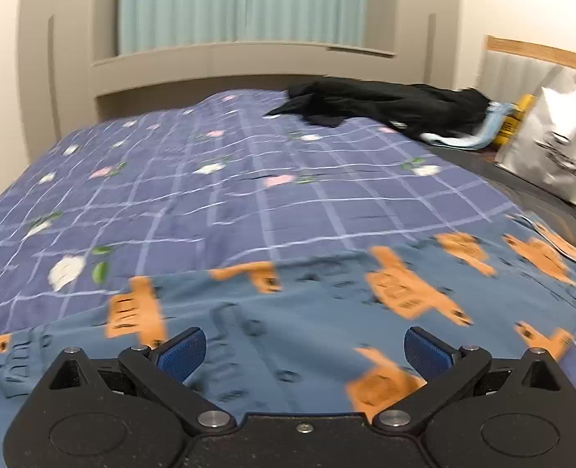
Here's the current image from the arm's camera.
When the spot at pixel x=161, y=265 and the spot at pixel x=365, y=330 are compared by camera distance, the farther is the spot at pixel x=161, y=265.
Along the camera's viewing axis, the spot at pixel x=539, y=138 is 553 mm out.
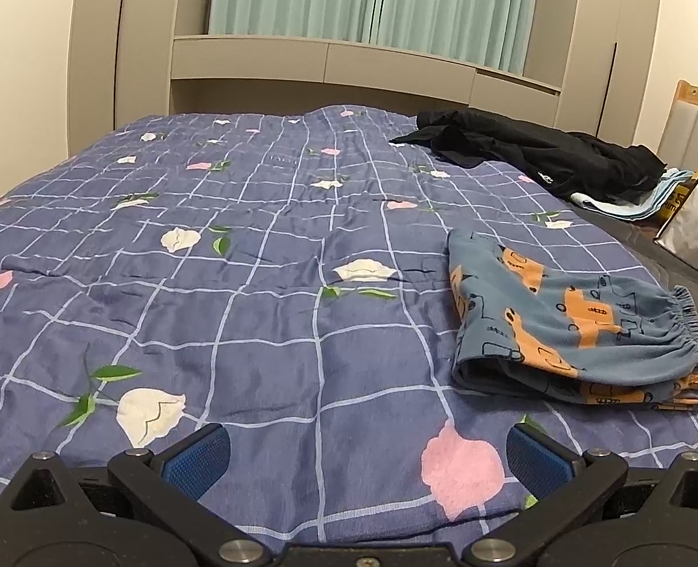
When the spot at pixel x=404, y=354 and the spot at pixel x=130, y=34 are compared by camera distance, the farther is the spot at pixel x=130, y=34.
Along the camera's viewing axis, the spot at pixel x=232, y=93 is 1874 mm out.
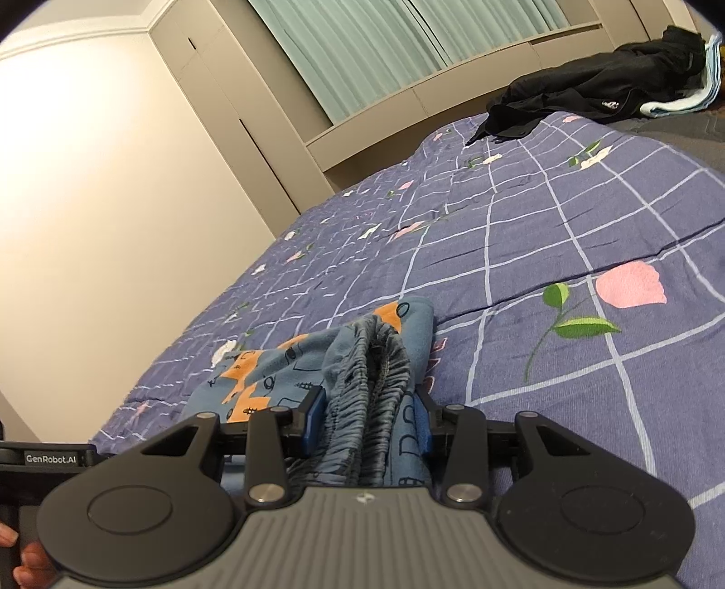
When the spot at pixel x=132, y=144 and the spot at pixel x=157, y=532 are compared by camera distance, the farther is the spot at pixel x=132, y=144.
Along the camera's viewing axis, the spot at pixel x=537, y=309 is 165 mm out.
